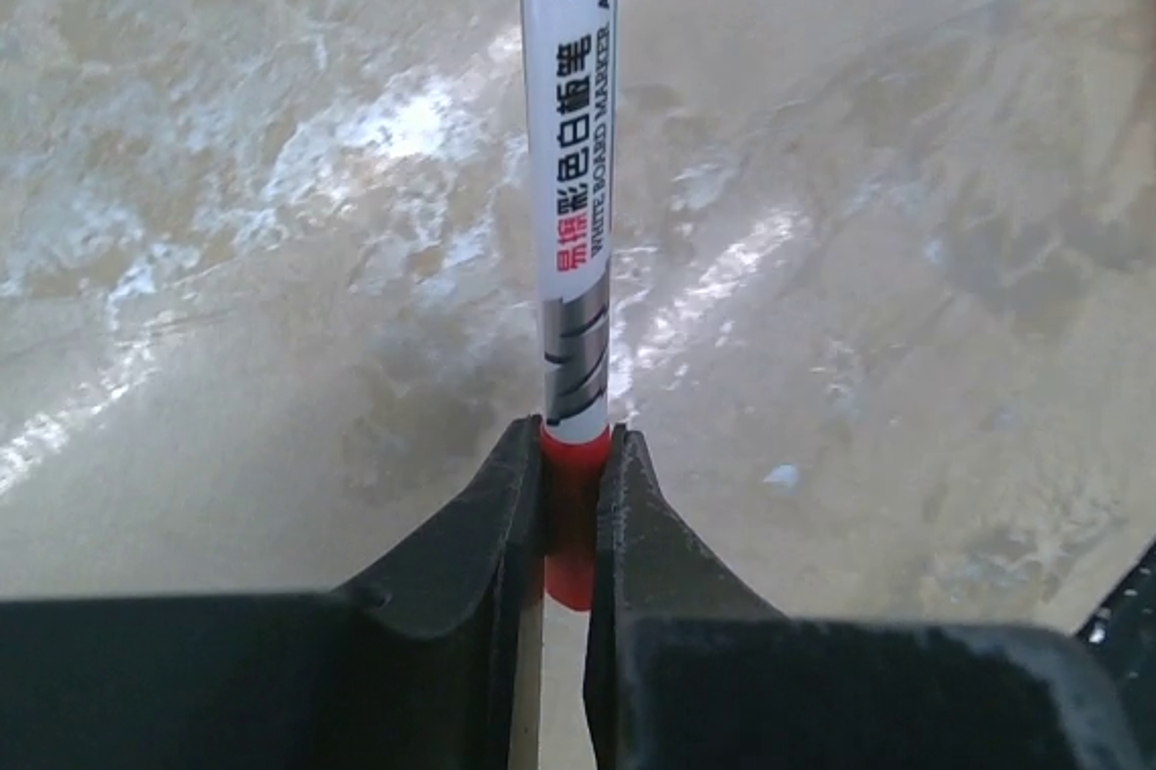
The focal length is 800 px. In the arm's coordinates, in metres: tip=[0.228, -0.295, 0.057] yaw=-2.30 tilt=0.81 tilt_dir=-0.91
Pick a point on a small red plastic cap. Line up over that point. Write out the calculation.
Small red plastic cap: pixel (571, 464)
Spot straight below the gripper: (578, 437)
Gap right in the picture: about -0.006 m
Gap up in the picture: about 0.002 m
Picture right, in the arm's axes = (cos(yaw), sin(yaw)) = (cos(-2.30), sin(-2.30)) = (-0.666, -0.746)
Picture up, in the arm's axes = (-sin(yaw), cos(yaw)) = (0.746, -0.666)
Move = gap right * picture right + gap up * picture up = -0.006 * (-0.666, -0.746) + 0.002 * (0.746, -0.666) = (0.005, 0.003) m
New position = tip + move = (0.228, -0.295) + (0.005, 0.003) = (0.233, -0.292) m
Distance to move = sqrt(0.005^2 + 0.003^2) = 0.006 m
Already lined up (within 0.02 m)? 0.006 < 0.02, so yes
